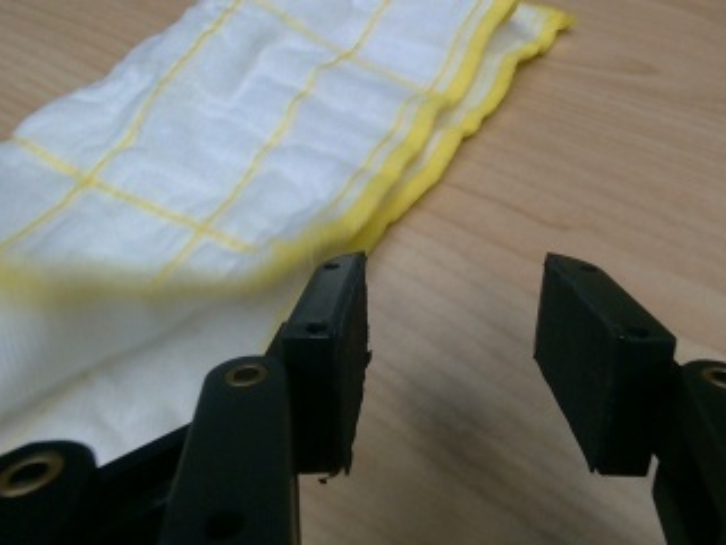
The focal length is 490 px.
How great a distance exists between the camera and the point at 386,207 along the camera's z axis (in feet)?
0.51

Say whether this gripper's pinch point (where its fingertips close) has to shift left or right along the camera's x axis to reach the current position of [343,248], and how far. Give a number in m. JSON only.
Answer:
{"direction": "left", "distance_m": 0.024}

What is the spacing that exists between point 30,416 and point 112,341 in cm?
2.5

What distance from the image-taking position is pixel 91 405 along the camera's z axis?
5.20 inches

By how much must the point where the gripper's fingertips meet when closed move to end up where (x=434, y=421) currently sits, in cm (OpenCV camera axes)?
(0.0, 3.1, 1.2)

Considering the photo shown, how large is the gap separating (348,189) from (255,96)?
53 millimetres

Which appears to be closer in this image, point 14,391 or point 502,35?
point 14,391

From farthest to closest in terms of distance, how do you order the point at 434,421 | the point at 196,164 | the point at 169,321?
the point at 196,164 → the point at 169,321 → the point at 434,421

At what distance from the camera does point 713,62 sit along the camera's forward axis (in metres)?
0.19

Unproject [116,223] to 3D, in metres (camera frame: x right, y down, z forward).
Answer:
(-0.077, -0.015, 0.161)

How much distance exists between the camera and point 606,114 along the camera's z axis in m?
0.18

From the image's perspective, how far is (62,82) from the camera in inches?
8.19

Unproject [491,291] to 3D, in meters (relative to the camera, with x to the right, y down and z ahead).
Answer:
(0.038, 0.006, 0.142)

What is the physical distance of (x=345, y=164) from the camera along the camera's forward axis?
0.524 ft

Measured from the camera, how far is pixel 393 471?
118mm

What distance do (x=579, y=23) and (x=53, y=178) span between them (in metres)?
0.22

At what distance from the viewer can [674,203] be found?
153mm

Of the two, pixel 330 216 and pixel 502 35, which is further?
pixel 502 35

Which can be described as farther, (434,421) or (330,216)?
(330,216)

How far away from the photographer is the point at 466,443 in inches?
4.71

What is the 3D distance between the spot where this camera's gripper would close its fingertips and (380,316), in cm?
3.3

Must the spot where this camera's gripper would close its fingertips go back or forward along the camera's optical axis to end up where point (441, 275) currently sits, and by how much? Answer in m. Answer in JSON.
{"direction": "forward", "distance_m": 0.035}

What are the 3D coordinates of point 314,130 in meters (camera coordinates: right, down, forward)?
(-0.016, -0.047, 0.167)

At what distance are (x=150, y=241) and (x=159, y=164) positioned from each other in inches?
1.11

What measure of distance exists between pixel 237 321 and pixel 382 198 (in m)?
0.06

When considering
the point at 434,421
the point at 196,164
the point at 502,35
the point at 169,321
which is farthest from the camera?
the point at 502,35

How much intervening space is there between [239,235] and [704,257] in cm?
14.3
